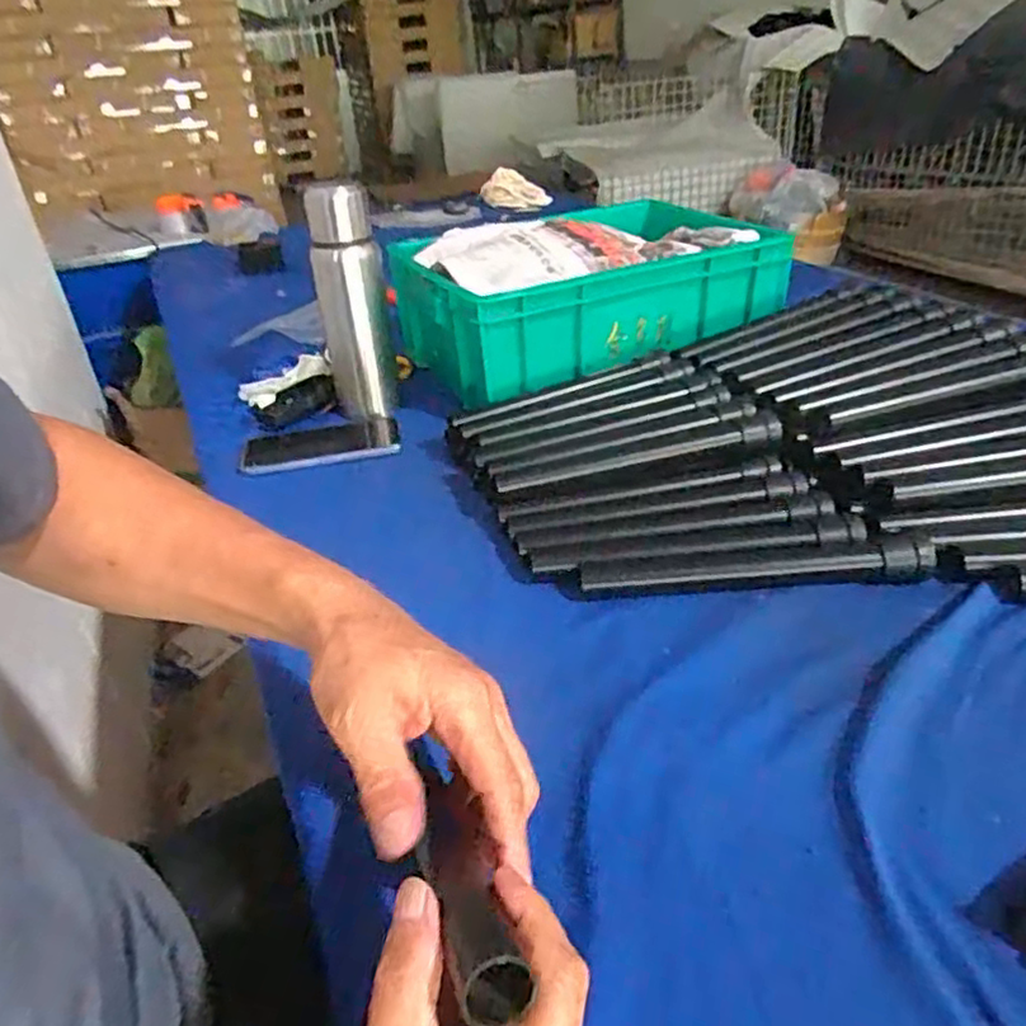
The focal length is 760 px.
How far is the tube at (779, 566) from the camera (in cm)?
55.1
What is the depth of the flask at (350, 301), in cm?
80.2
